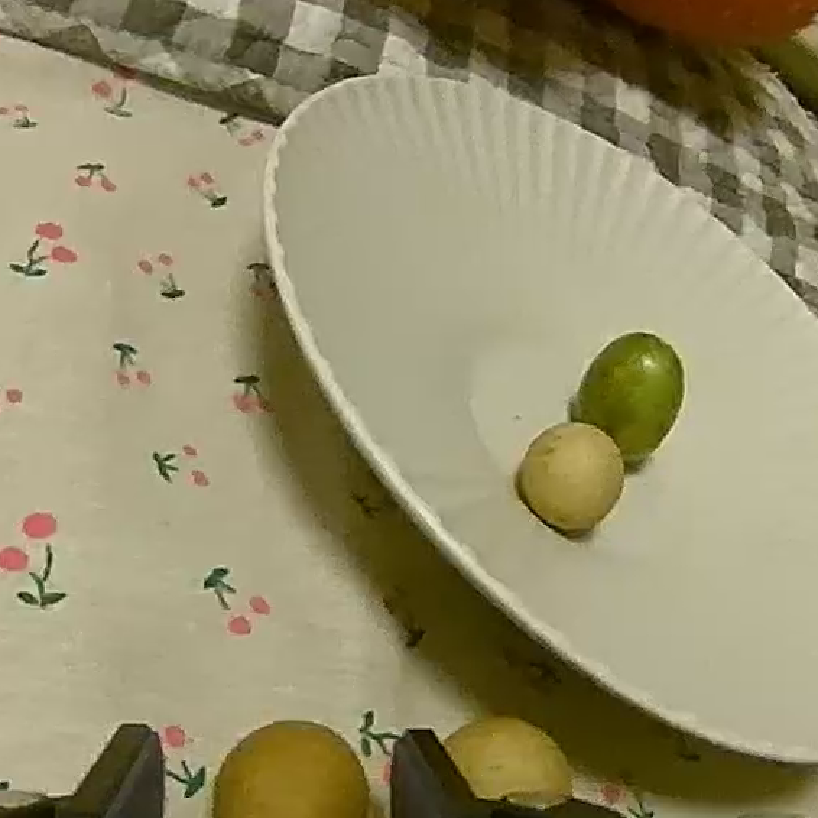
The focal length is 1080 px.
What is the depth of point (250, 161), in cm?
28.4
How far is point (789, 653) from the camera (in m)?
0.228
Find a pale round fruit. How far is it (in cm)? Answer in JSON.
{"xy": [568, 476], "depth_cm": 23.6}
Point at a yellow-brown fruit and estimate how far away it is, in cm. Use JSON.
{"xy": [291, 804], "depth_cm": 15.6}
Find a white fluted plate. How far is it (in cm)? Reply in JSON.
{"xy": [703, 599], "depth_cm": 24.5}
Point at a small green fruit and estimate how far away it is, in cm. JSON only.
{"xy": [630, 396], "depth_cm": 25.7}
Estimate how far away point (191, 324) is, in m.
0.237
